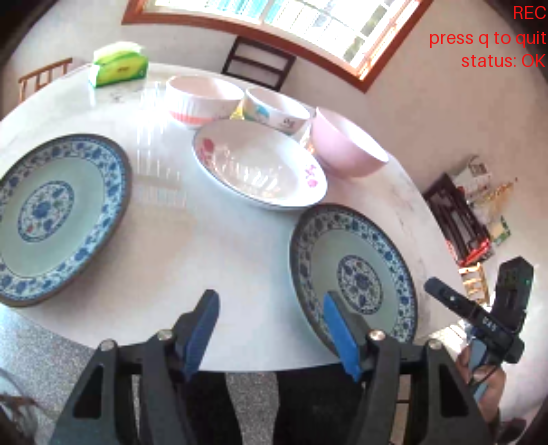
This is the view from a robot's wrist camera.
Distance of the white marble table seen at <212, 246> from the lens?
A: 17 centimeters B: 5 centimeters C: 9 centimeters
A: 17 centimeters
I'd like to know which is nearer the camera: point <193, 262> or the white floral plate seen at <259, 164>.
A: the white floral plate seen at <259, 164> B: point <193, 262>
B: point <193, 262>
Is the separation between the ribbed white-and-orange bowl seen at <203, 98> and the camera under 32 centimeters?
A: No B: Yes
B: Yes
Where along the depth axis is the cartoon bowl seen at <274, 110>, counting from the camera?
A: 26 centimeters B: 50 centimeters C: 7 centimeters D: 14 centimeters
A: 26 centimeters
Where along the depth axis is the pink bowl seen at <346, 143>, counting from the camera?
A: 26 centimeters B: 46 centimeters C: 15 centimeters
A: 26 centimeters
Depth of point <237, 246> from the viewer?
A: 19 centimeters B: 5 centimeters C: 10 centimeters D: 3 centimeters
A: 19 centimeters
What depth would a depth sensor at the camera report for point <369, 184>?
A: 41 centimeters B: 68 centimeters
A: 41 centimeters
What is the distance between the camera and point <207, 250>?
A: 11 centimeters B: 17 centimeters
B: 17 centimeters
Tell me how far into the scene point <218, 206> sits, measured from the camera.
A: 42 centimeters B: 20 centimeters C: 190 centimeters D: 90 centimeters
B: 20 centimeters
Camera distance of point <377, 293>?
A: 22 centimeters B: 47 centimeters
A: 22 centimeters
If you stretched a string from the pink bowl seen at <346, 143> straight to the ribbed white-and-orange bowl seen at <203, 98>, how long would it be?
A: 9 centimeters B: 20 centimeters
B: 20 centimeters
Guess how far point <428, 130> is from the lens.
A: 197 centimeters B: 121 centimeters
B: 121 centimeters
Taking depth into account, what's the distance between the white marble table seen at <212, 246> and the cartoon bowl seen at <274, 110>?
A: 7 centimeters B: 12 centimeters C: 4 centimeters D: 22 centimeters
D: 22 centimeters
